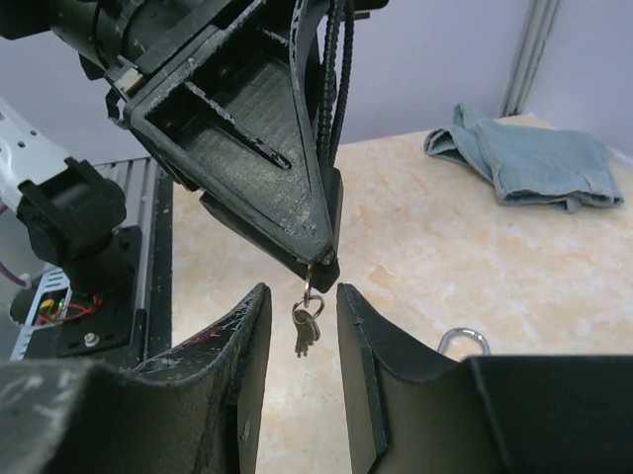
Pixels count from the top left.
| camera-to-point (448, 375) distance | 4.0 centimeters |
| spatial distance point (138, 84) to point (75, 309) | 37.4 centimeters |
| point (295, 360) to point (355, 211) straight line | 24.7 centimeters |
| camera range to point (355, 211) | 55.3 centimeters |
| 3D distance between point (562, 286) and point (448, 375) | 47.6 centimeters |
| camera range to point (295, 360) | 38.0 centimeters |
